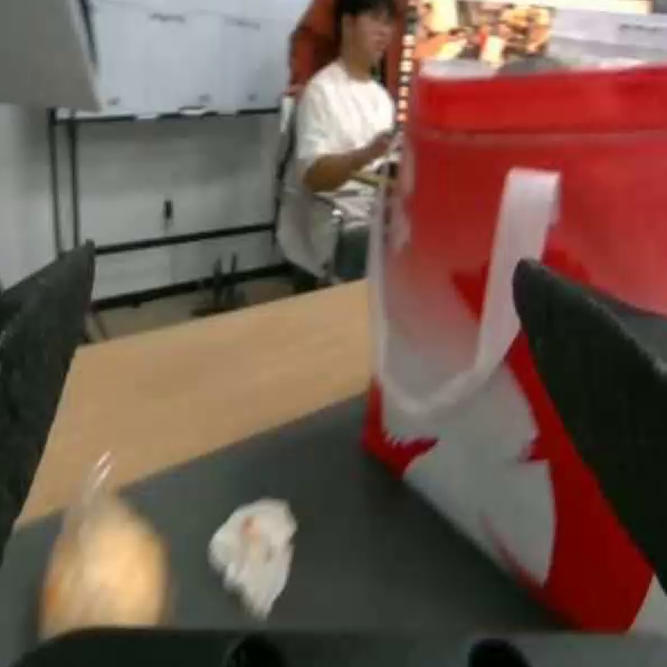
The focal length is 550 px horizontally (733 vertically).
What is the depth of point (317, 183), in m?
2.120
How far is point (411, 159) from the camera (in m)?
0.349
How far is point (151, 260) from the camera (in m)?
3.132
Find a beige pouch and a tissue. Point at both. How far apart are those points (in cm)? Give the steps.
Beige pouch: at (105, 567), depth ≈ 33.2 cm
Tissue: at (255, 548), depth ≈ 40.2 cm
Gap in the image plane ≈ 9.3 cm
Depth gap = 40.2 − 33.2 = 7.0 cm
Straight-line distance = √(gap in the image plane² + depth gap²) = √(9.3² + 7.0²) = 11.6 cm
